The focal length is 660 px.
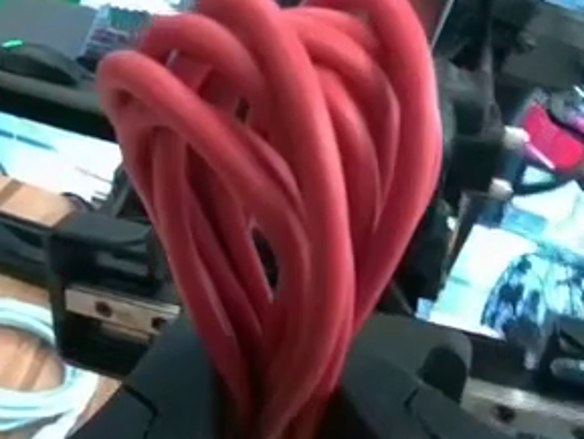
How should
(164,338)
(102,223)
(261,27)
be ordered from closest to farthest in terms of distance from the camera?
1. (261,27)
2. (164,338)
3. (102,223)

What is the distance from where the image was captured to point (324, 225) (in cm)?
7.0

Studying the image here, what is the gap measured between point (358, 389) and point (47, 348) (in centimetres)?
45.5

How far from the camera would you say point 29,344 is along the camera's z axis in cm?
47.6

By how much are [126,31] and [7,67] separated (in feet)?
1.203

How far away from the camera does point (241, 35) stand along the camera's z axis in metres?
0.067

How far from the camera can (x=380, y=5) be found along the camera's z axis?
0.072 m

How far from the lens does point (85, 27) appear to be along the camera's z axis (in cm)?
108.6

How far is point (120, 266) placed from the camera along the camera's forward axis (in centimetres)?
20.1

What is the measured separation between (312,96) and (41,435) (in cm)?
39.2

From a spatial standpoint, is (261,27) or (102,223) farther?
(102,223)

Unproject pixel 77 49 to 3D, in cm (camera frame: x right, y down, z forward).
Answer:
(-32.6, -25.9, 95.9)

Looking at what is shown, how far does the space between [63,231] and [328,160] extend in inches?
5.70

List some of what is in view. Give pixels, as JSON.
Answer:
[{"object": "red cable", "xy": [275, 134]}]

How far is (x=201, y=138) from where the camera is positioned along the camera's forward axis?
68mm

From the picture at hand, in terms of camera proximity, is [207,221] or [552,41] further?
[552,41]

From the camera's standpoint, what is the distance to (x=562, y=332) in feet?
0.600

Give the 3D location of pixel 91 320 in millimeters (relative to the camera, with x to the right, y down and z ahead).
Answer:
(-67, 34, 212)
